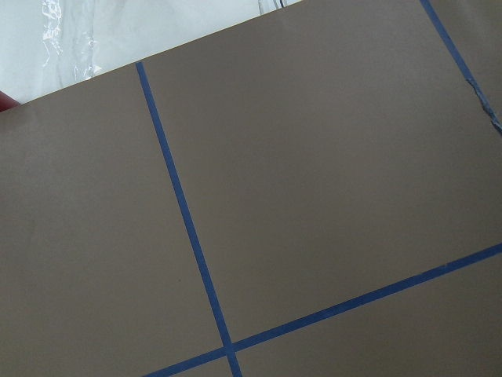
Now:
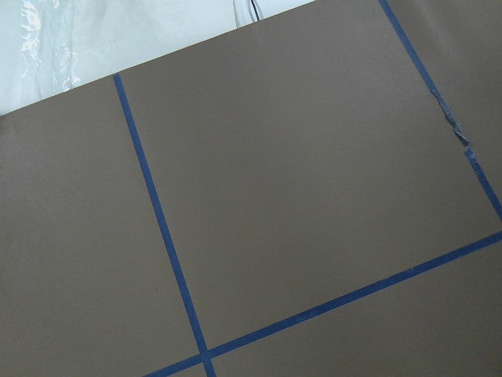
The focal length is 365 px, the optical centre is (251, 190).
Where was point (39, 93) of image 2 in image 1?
[60, 82]
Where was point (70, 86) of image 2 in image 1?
[91, 74]
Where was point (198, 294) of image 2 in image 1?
[222, 286]
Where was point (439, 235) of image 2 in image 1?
[475, 229]
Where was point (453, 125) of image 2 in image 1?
[491, 115]
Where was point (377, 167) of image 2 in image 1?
[410, 158]
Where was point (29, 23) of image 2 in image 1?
[50, 12]
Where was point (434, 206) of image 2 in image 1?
[470, 200]
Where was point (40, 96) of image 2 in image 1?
[61, 85]
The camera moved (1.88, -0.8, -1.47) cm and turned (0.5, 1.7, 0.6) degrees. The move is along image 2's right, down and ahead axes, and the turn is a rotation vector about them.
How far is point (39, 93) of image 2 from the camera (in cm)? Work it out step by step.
Match in image 1: (60, 82)
Lens distortion: small
With the camera's turn undone = (60, 82) rotated by (-0.5, -1.7, -0.6) degrees = (45, 86)
Shift in y = 86 - 93 = -7 px, too small to triangulate
Estimated depth: about 58.4 cm
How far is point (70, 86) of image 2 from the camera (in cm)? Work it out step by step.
Match in image 1: (91, 74)
Lens distortion: small
With the camera's turn undone = (91, 74) rotated by (-0.5, -1.7, -0.6) degrees = (77, 78)
Shift in y = 78 - 86 = -8 px, too small to triangulate
Estimated depth: about 58.6 cm
